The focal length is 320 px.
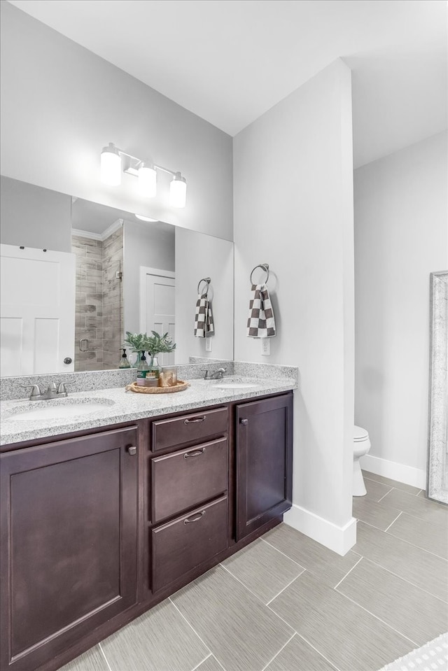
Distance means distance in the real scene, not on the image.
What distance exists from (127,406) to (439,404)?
224cm

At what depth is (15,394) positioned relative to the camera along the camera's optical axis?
1.56 m

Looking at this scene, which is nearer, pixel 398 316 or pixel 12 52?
pixel 12 52

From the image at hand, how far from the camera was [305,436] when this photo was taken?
204 cm

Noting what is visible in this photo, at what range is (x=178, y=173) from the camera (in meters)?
2.13

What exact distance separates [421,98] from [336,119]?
0.79 metres

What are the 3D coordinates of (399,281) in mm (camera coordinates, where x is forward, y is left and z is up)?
(2678, -1455, 447)

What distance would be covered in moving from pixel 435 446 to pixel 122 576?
2.24 m

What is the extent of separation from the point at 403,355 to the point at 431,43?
2002mm

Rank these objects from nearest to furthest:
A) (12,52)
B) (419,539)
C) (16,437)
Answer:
(16,437) → (12,52) → (419,539)

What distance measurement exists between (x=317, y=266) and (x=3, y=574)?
6.47 feet

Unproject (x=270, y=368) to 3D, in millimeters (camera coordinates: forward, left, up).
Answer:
(2252, -325, -230)

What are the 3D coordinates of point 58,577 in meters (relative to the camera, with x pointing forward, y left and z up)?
(1.12, 0.58, -0.84)

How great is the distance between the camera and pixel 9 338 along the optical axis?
1563 mm

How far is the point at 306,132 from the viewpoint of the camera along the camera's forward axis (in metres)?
2.04

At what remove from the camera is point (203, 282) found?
7.91ft

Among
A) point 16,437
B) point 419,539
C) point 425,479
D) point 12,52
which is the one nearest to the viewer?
point 16,437

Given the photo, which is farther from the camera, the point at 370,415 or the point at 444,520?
the point at 370,415

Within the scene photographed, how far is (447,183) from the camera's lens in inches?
94.7

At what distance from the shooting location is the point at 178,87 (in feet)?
6.79

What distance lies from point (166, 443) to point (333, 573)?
1.13 meters

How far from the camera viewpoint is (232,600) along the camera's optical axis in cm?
147

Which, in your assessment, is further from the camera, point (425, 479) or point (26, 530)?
point (425, 479)
